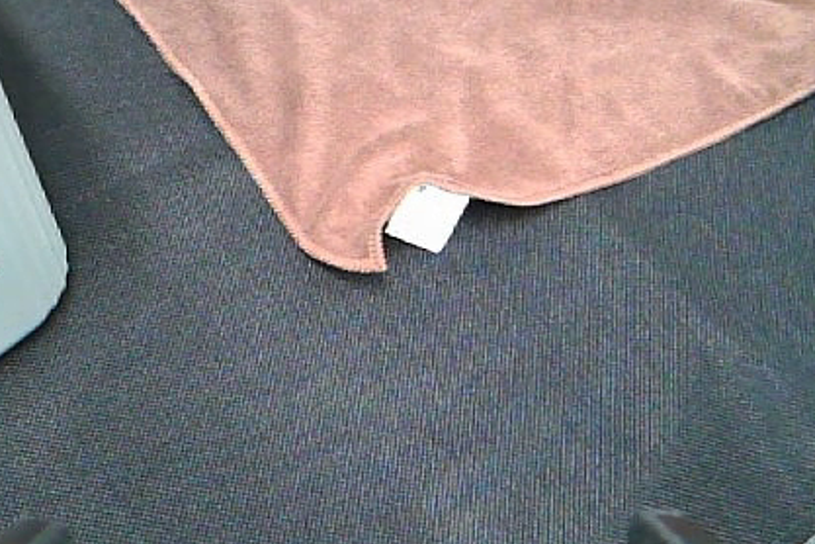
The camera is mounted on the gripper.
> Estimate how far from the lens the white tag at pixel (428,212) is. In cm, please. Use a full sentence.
The white tag at pixel (428,212) appears at a camera distance of 42.5 cm.
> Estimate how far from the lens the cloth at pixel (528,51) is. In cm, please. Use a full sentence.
The cloth at pixel (528,51) appears at a camera distance of 48.2 cm.
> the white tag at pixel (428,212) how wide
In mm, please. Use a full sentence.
The real width of the white tag at pixel (428,212) is roughly 26 mm.
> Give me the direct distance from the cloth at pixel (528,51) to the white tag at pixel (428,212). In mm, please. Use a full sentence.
The estimated distance from the white tag at pixel (428,212) to the cloth at pixel (528,51) is 116 mm.
